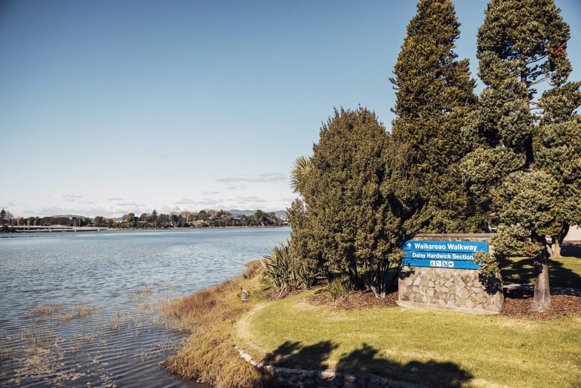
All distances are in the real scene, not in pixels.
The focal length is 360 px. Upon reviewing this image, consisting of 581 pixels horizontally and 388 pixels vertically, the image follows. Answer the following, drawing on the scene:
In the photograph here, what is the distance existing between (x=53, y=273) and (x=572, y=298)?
44.2m

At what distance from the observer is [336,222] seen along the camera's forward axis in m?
14.3

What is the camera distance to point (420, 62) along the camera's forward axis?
17797mm

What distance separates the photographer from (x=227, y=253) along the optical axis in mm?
63156

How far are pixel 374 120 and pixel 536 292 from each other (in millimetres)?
10324

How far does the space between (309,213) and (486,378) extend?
30.5ft

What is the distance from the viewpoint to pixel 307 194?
16.7m

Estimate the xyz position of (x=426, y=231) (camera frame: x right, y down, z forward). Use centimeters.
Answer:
(582, 160, 1552)

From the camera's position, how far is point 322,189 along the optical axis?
15.4 m

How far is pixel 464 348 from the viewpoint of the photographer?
10.3 metres

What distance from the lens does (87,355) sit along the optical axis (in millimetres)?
14484

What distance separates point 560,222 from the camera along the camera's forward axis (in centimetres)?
1157

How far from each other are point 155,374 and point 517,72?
17264mm

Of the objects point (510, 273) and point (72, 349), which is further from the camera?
point (510, 273)

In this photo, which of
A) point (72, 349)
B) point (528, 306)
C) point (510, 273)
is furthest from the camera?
point (510, 273)

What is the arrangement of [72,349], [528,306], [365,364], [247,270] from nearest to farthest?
[365,364] → [528,306] → [72,349] → [247,270]

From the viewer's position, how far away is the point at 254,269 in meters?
33.5

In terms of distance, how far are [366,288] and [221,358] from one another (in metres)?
7.72

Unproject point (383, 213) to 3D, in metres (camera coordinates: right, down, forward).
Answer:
(3.66, 0.77, 14.27)

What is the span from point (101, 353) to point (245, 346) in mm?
6305

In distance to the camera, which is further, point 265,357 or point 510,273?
point 510,273

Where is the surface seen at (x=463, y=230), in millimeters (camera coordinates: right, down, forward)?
(8004, 1709, 16797)
